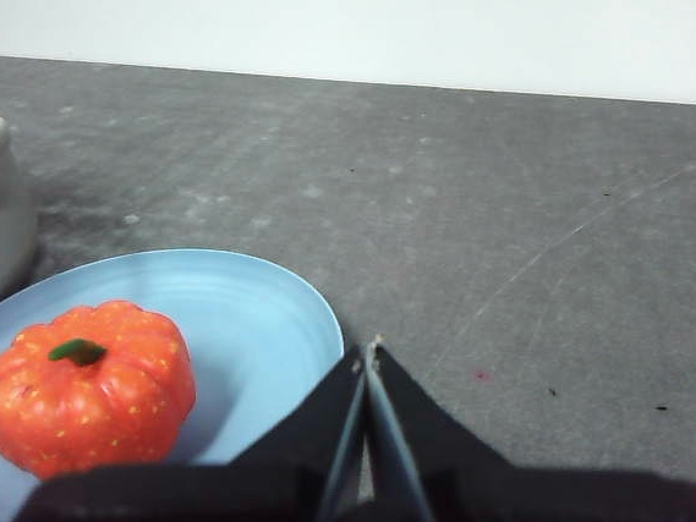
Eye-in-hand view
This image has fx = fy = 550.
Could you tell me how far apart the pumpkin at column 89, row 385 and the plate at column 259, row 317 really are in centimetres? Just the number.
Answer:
12.0
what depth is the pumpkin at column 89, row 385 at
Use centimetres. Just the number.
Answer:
21.7
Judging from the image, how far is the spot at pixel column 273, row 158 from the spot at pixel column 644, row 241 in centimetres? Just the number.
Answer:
33.2
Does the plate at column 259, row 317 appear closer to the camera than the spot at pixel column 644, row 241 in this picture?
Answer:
Yep.
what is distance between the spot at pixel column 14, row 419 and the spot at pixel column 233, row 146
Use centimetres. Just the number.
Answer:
39.1
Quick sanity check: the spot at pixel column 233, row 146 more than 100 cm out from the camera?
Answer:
Nope.
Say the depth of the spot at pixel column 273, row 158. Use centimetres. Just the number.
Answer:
53.6
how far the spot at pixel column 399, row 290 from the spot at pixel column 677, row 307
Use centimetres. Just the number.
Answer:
17.1
